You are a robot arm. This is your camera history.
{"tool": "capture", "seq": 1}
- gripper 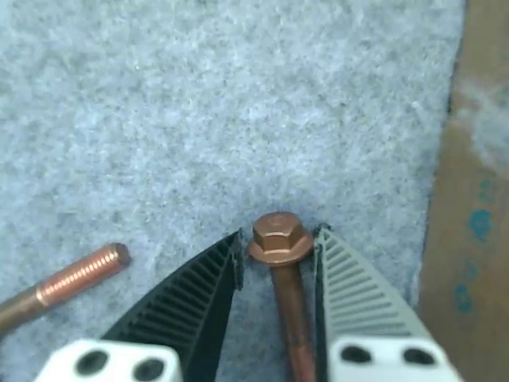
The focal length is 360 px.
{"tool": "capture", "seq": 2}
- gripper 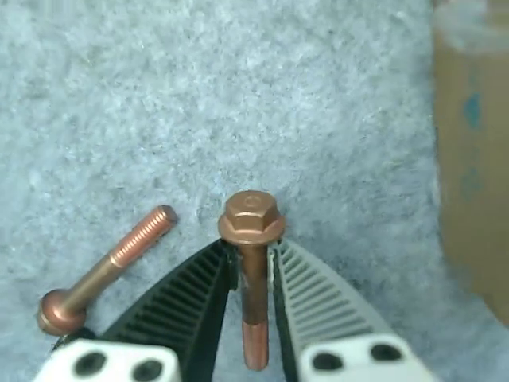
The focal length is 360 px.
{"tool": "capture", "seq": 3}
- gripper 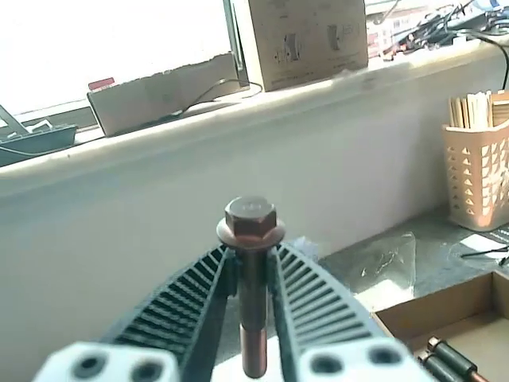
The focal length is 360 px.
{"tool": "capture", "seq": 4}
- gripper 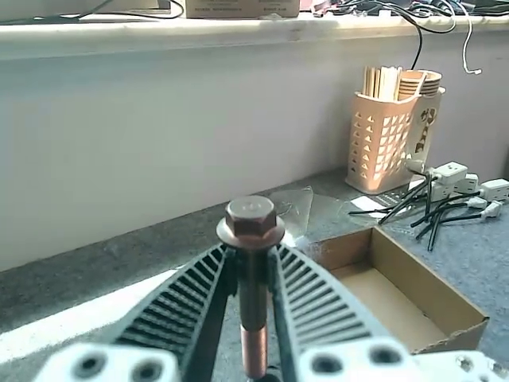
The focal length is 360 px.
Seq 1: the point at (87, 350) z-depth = 0.07 meters
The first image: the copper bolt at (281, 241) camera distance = 0.11 meters
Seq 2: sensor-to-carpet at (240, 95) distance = 0.13 meters
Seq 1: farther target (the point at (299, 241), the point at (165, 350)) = the point at (299, 241)
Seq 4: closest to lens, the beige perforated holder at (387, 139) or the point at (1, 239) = the point at (1, 239)
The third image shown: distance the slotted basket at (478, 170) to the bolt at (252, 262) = 0.56 meters
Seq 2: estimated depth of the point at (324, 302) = 0.09 meters
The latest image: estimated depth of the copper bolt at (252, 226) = 0.11 meters
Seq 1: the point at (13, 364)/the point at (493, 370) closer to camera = the point at (493, 370)
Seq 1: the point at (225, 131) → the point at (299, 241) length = 0.04 meters
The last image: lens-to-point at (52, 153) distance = 0.43 meters
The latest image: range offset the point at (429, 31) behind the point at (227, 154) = 0.13 meters
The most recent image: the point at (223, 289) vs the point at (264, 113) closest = the point at (223, 289)
